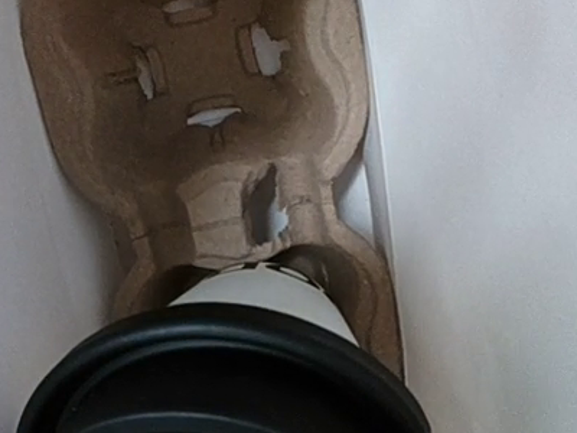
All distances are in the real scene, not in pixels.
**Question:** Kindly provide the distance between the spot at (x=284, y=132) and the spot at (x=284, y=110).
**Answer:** 0.8 cm.

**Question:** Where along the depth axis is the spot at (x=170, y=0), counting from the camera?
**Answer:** 17.7 cm.

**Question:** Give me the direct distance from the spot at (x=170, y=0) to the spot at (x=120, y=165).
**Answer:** 6.7 cm.

